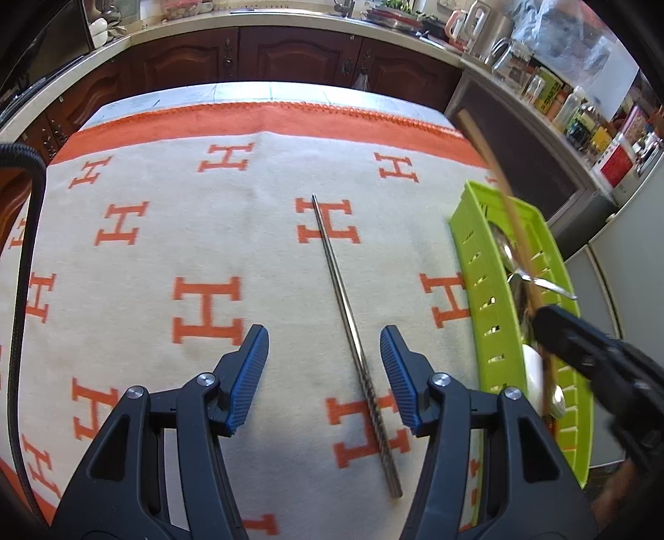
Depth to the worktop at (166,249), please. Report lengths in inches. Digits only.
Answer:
6.2
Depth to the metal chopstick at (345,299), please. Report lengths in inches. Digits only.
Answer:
6.4
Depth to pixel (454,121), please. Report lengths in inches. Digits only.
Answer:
28.6
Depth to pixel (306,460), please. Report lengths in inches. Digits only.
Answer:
4.2
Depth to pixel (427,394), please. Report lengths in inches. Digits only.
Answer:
2.8
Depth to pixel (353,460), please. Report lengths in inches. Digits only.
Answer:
4.4
